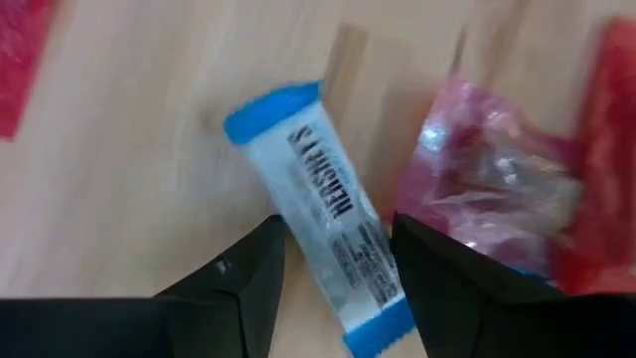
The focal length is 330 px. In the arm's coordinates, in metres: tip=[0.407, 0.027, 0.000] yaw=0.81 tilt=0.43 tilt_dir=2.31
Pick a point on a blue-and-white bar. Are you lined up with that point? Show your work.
Blue-and-white bar: pixel (323, 215)
Spot straight below the gripper: (348, 233)
Error right in the picture ≈ -0.008 m
Error up in the picture ≈ 0.006 m
Picture right, in the arm's axes = (cos(yaw), sin(yaw)) = (cos(0.81), sin(0.81)) = (0.689, 0.724)
Picture up, in the arm's axes = (-sin(yaw), cos(yaw)) = (-0.724, 0.689)
Move = error right * picture right + error up * picture up = -0.008 * (0.689, 0.724) + 0.006 * (-0.724, 0.689) = (-0.010, -0.002) m
New position = tip + move = (0.407, 0.027) + (-0.010, -0.002) = (0.397, 0.025) m
Distance to move = sqrt((-0.010)^2 + (-0.002)^2) = 0.010 m
Lined up (within 0.02 m)? 0.010 < 0.02, so yes
